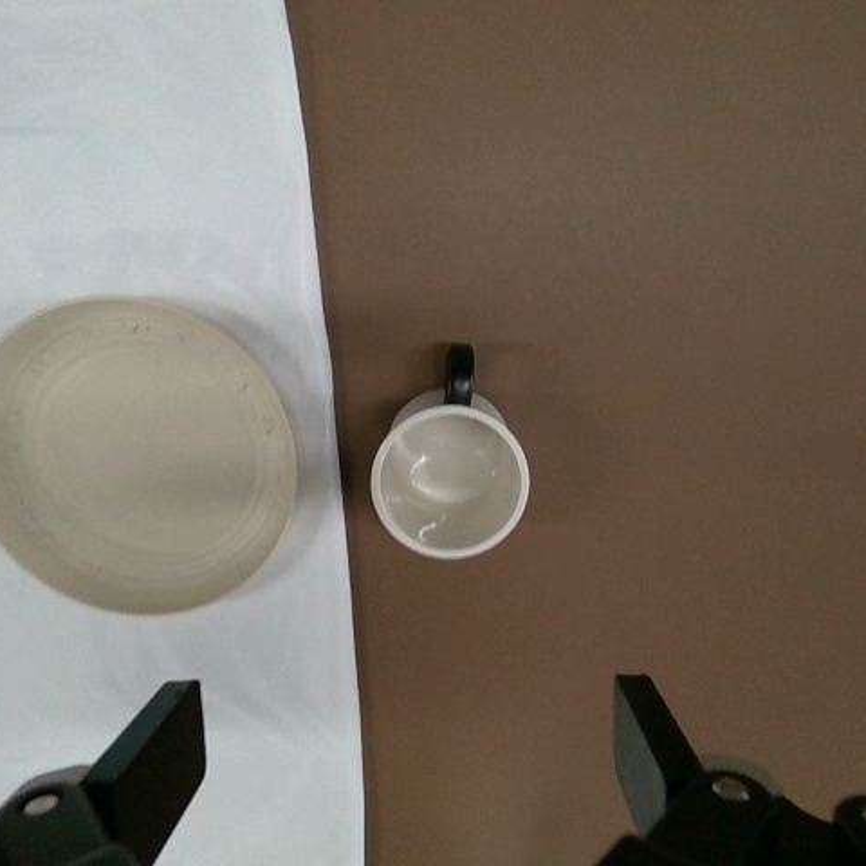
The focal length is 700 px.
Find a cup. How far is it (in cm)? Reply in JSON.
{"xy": [448, 473], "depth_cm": 50.6}
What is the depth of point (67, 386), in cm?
48.1
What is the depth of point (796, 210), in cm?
46.4
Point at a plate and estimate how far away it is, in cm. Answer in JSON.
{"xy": [128, 446], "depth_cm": 49.2}
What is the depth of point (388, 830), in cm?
58.3
